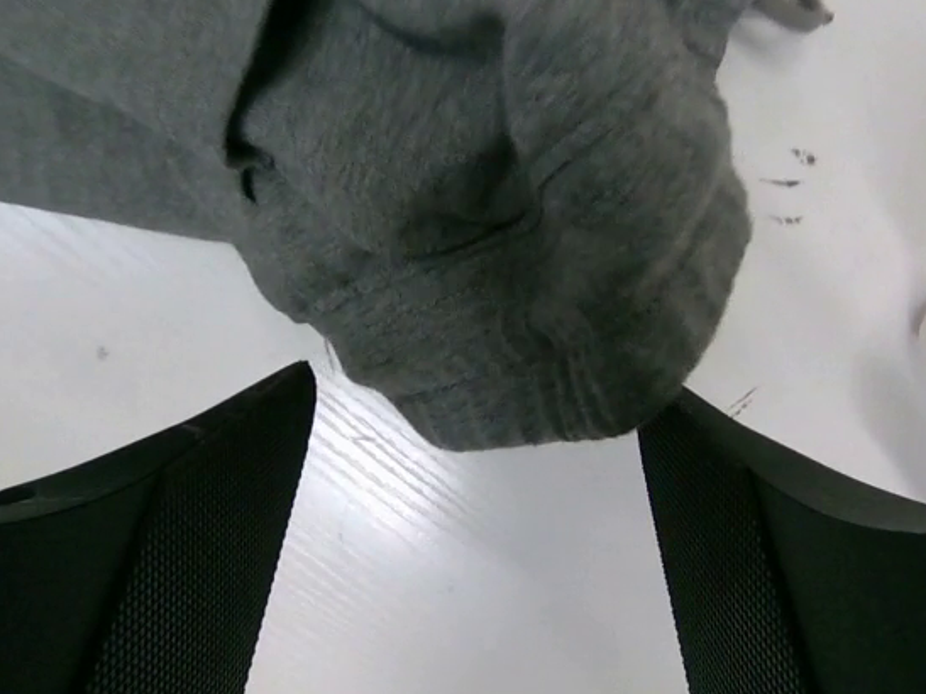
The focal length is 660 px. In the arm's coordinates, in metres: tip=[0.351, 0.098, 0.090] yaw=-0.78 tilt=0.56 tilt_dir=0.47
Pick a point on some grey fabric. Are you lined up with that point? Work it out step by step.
Grey fabric: at (542, 26)
Going straight down, the gripper lands at: (471, 381)
Error right in the image ~ 0.007 m
Error up in the image ~ 0.073 m
Image right, in the arm's axes = (cos(yaw), sin(yaw)) = (cos(-0.78), sin(-0.78)) = (0.711, -0.703)
Image up, in the arm's axes = (-sin(yaw), cos(yaw)) = (0.703, 0.711)
Move = error right * image right + error up * image up = 0.007 * (0.711, -0.703) + 0.073 * (0.703, 0.711) = (0.056, 0.047) m
Target = tip + move = (0.351, 0.098) + (0.056, 0.047) = (0.407, 0.145) m
Length of the move = sqrt(0.056**2 + 0.047**2) = 0.073 m
Lined up (within 0.02 m)? 0.073 >= 0.02, so no
